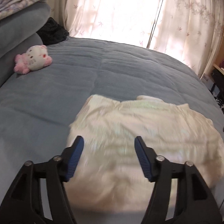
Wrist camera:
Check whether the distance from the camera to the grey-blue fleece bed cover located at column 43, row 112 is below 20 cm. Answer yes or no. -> no
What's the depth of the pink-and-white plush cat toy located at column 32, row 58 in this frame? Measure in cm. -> around 42.4 cm
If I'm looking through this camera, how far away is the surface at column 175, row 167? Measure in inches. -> around 2.6 in
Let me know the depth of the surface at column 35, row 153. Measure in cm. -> around 22.0 cm
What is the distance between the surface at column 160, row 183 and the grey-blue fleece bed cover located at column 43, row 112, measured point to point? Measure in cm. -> around 37.5 cm
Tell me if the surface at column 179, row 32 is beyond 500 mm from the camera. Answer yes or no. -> yes
